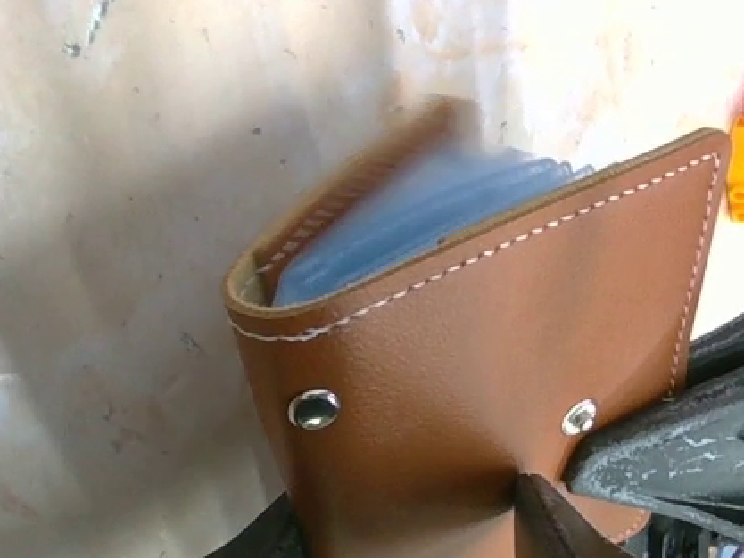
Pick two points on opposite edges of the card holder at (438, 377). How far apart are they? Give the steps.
Real span: about 8.9 cm
Edge pixels: (292, 502), (718, 132)
Span in pixels = sqrt((718 - 292)^2 + (502 - 132)^2) = 564 px
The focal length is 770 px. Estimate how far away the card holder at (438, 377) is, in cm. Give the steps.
Distance from the camera = focal length * real span / span in pixels = 770 * 8.9 / 564 = 12.2 cm
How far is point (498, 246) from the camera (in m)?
0.108
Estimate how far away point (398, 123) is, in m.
0.171
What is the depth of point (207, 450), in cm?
14.4
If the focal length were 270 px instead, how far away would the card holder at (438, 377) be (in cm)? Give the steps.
Distance from the camera = focal length * real span / span in pixels = 270 * 8.9 / 564 = 4.3 cm
